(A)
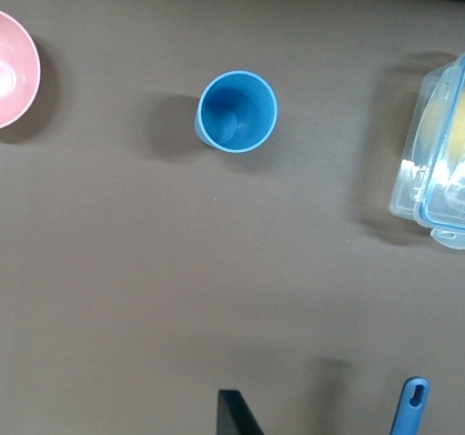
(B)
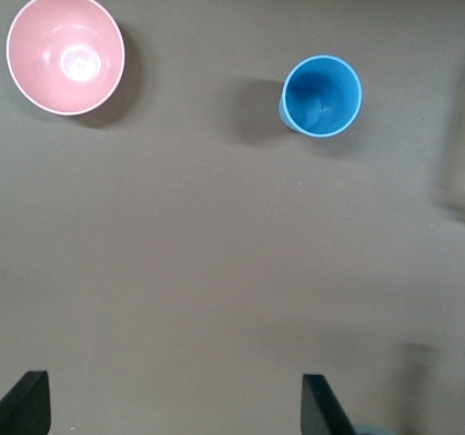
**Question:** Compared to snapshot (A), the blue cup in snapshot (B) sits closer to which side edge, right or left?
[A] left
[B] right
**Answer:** B

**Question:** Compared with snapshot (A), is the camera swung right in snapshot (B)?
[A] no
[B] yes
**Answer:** A

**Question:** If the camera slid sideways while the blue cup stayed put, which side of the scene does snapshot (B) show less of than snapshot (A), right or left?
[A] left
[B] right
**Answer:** B

